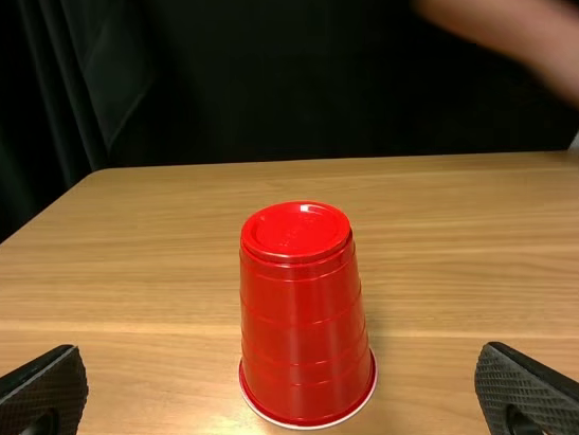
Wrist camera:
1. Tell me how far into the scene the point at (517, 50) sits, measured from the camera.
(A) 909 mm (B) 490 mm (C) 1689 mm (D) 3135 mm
(B) 490 mm
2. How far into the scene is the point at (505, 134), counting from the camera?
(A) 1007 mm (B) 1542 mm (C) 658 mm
(C) 658 mm
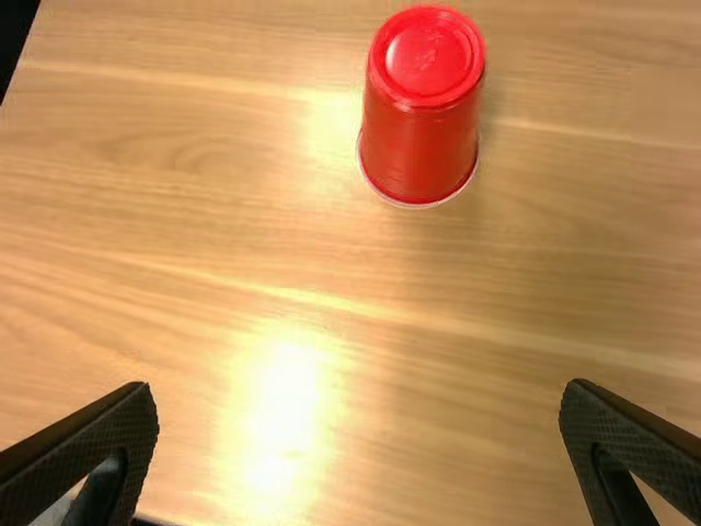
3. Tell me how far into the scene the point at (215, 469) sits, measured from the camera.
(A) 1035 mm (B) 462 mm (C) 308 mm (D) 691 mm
(C) 308 mm
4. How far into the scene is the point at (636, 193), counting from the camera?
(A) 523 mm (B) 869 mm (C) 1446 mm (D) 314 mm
(D) 314 mm
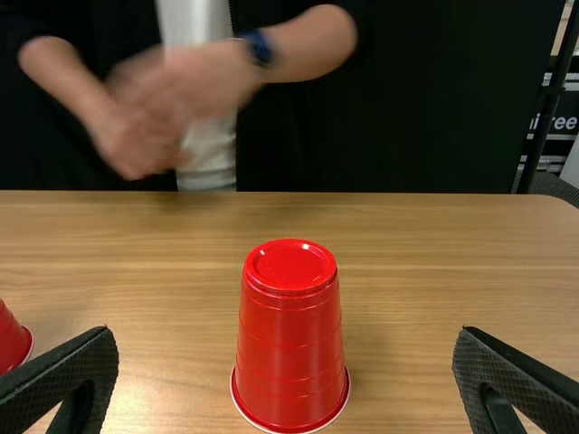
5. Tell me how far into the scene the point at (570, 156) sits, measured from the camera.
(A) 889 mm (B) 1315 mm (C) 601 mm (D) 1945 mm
(D) 1945 mm
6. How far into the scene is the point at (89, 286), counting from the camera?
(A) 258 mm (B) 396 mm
(B) 396 mm
